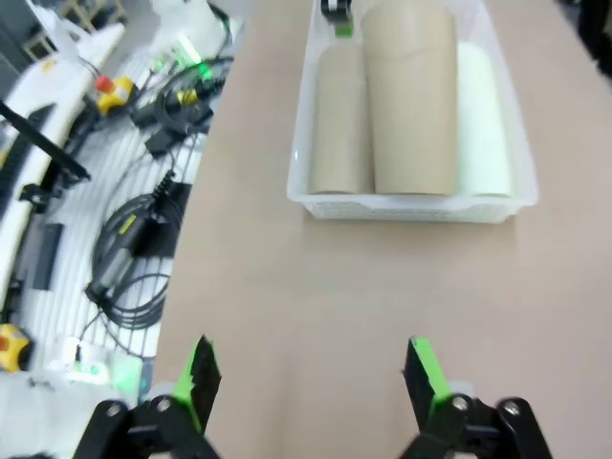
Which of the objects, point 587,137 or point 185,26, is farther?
point 185,26

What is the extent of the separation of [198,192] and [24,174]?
0.636 meters

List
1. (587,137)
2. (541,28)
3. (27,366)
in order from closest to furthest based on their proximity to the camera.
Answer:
(587,137), (541,28), (27,366)

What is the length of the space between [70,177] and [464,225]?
0.713m

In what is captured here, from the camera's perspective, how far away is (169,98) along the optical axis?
65.3 centimetres

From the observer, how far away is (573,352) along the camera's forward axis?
25.0 cm

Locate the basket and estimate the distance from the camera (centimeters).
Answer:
[410,207], 27.2 centimeters

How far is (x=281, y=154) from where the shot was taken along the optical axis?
0.394m

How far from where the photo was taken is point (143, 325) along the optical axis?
1.665ft

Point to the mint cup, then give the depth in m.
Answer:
(483, 115), 0.262 m

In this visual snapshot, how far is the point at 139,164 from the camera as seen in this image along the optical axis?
63.9cm

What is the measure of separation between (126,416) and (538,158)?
0.427 metres

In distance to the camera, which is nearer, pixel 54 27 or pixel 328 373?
pixel 328 373

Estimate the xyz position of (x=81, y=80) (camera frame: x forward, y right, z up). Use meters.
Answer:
(0.747, -0.630, 0.449)

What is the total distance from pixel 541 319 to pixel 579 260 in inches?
3.15

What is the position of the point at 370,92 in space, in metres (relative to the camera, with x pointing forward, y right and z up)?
(0.262, 0.051, 0.122)

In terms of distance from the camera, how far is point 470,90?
0.267 m

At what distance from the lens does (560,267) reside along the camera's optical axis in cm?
28.3

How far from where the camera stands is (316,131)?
299mm
